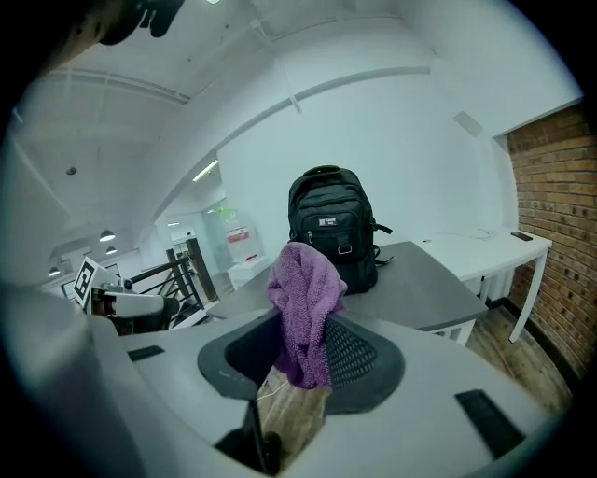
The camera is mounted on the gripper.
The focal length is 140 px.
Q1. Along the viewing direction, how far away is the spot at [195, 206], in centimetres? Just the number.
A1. 379

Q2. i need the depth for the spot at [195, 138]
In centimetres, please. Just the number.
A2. 135

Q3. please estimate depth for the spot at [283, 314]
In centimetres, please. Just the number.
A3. 10

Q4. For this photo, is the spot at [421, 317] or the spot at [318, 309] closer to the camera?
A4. spot at [318, 309]

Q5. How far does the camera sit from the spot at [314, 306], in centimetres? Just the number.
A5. 9

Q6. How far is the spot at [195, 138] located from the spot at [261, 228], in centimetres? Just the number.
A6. 160

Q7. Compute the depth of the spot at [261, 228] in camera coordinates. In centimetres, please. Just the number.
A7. 134

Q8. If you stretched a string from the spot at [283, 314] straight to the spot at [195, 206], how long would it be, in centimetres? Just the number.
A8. 513

